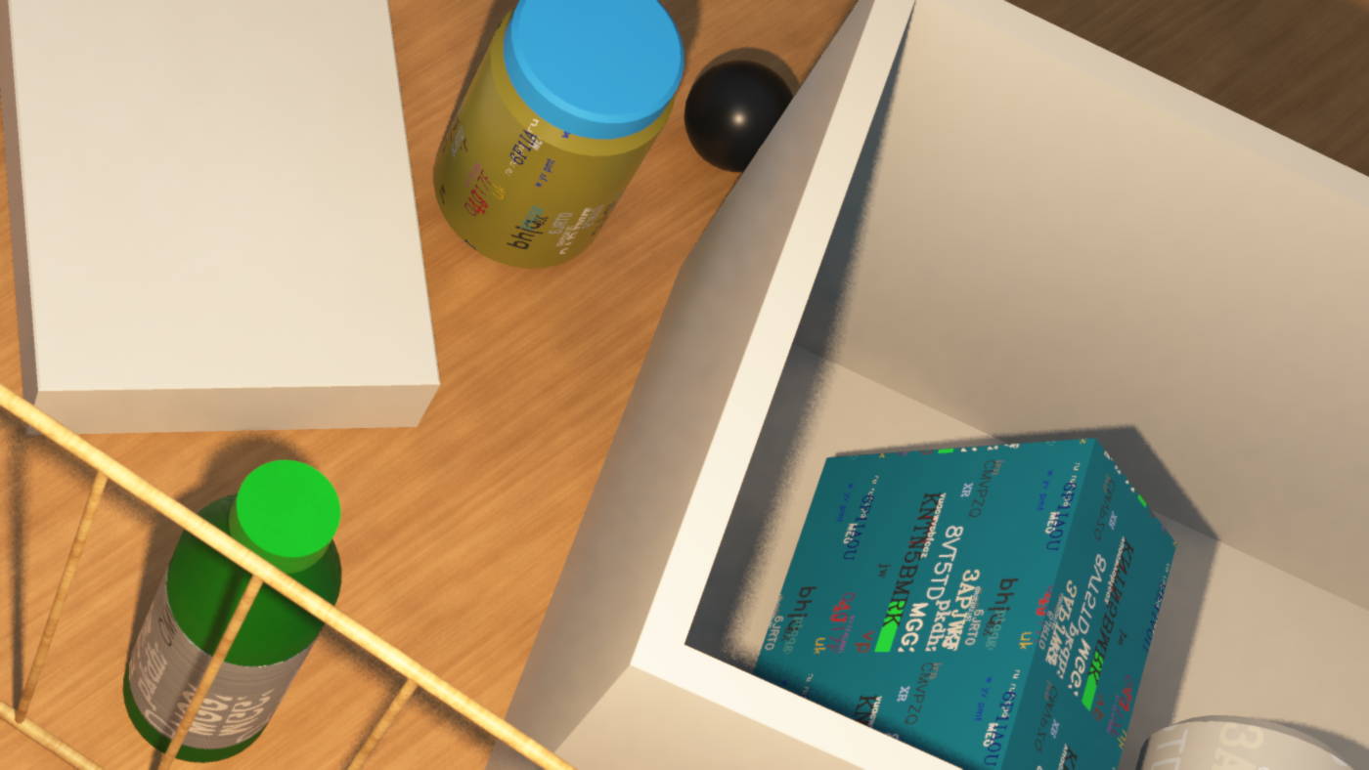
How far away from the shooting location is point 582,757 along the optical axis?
83.5 centimetres

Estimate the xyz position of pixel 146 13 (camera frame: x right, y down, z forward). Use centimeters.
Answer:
(-18.9, -13.1, 102.3)

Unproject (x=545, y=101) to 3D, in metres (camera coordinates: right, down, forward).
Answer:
(-0.047, -0.095, 0.975)

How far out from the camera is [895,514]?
0.991 m

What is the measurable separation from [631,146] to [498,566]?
0.505 feet

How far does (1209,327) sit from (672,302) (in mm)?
196

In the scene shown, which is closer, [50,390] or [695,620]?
[50,390]

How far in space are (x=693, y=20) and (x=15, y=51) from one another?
27.5 centimetres

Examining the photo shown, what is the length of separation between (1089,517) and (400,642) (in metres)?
0.238

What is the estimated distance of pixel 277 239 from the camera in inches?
39.43

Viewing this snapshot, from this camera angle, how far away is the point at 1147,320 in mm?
1005

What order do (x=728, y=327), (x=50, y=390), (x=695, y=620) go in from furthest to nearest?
1. (x=695, y=620)
2. (x=50, y=390)
3. (x=728, y=327)

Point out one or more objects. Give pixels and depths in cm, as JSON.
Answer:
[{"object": "bottle", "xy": [206, 600], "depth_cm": 85.2}, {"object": "jar", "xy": [556, 126], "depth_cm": 98.3}]

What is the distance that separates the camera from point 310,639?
874 mm

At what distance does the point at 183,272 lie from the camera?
0.985m

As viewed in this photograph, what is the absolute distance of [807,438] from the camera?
1074 millimetres

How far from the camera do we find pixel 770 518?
3.461ft
